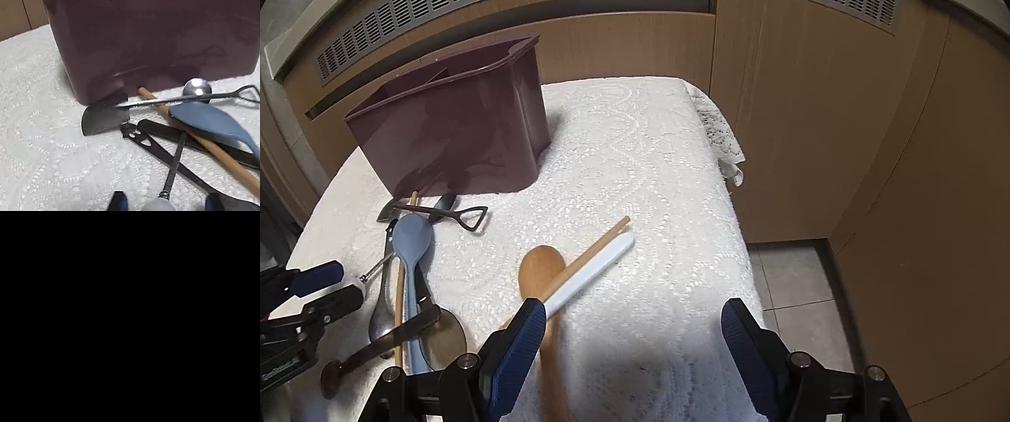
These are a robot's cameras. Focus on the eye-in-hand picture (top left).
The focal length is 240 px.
How much larger is the depth of the point at x=218, y=92 than that of the maroon utensil bin near x=160, y=28? Report lengths in mm.

36 millimeters.

the wooden chopstick near x=241, y=171 or the shovel-shaped spoon near x=220, y=95 nearer to camera

The wooden chopstick.

Let me know the depth of the blue spoon near x=222, y=128. Report lengths in mm.

146 millimeters.

Next: the point at x=129, y=132 or the point at x=52, y=208, which is closer to the camera?

The point at x=52, y=208.

Is the point at x=52, y=210 less than 300 millimeters out from the lens? True or false?

True.

i need the depth for the point at x=63, y=71
Report lengths in mm.

247 millimeters.

How much extra distance from the camera does the point at x=249, y=123 have compared with the point at x=226, y=171? Report lengths in mm.

26 millimeters.

